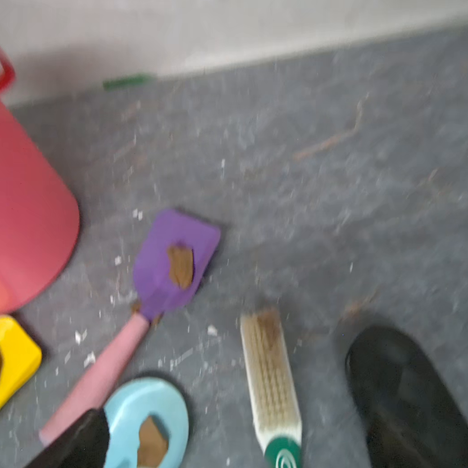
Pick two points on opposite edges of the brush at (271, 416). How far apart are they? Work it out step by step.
Physical span ≈ 3.3 cm
Opposite edges: (253, 421), (299, 411)
Span in pixels = √((299 − 253)² + (421 − 411)²) = 47 px
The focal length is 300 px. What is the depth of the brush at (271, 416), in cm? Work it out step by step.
Depth = focal length × physical span / span in pixels = 300 × 3.3 / 47 = 21.1 cm
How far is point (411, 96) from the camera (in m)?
0.358
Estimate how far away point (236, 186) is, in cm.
33.1
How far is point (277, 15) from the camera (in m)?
0.405
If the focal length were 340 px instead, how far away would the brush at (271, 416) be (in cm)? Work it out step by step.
Depth = focal length × physical span / span in pixels = 340 × 3.3 / 47 = 23.9 cm
